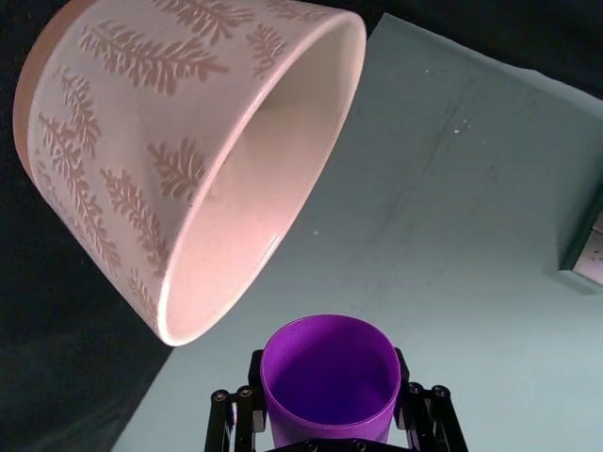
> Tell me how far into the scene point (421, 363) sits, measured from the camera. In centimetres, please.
about 67.7cm
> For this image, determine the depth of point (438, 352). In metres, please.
about 0.678m
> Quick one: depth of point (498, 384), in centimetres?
about 66.5cm
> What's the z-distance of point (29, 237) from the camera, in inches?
about 5.8in
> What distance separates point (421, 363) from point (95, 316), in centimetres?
about 60.1cm
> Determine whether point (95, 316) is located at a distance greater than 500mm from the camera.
no
